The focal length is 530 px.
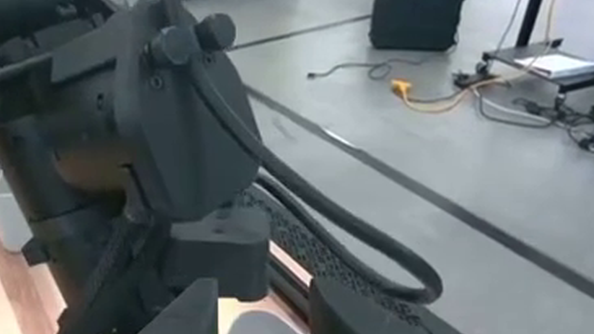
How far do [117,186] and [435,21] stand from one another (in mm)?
3650

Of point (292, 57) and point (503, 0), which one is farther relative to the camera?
point (503, 0)

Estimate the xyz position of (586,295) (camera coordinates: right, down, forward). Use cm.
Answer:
(90.1, 41.2, 180.1)

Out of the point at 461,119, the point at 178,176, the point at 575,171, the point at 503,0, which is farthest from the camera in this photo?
the point at 503,0

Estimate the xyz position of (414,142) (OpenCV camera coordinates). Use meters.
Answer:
(0.538, -0.109, 2.642)

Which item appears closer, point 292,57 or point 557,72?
point 557,72

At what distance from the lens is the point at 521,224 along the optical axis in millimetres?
2114

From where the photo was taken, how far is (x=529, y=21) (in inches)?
132.90

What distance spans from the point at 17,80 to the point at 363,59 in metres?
3.479

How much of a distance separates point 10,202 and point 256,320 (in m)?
0.296

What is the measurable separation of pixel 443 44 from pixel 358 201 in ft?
6.162

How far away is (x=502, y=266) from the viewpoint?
189.7cm

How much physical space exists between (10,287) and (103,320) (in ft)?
1.110

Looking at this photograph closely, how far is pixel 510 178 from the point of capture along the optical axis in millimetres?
2405

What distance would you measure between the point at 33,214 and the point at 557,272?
6.407ft

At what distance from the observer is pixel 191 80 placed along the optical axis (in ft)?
0.601

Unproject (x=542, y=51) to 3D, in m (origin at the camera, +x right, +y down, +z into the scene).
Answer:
(1.397, -0.660, 3.375)

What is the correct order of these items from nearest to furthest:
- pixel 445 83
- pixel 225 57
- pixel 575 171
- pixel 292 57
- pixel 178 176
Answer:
pixel 178 176, pixel 225 57, pixel 575 171, pixel 445 83, pixel 292 57

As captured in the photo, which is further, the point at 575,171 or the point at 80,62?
the point at 575,171

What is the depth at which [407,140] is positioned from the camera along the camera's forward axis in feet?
8.661

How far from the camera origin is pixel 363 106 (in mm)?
2963

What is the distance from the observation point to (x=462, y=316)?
167.5 cm

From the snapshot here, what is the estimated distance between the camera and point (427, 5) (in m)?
3.554
